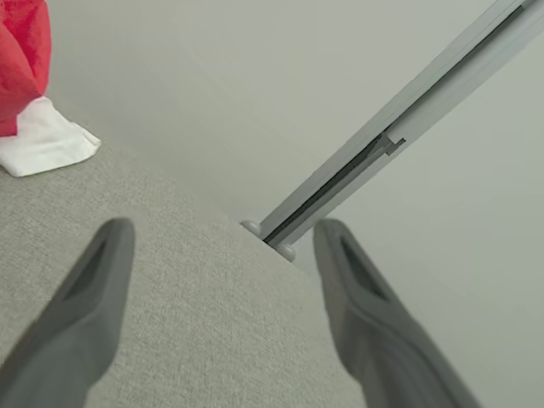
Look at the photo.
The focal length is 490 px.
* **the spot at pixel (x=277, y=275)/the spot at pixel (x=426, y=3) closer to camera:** the spot at pixel (x=277, y=275)
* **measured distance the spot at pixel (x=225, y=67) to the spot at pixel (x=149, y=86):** 11.4 cm
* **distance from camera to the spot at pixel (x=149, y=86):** 68.5 cm
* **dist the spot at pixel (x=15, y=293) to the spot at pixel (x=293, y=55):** 53.8 cm
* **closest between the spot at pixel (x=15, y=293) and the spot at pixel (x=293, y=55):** the spot at pixel (x=15, y=293)
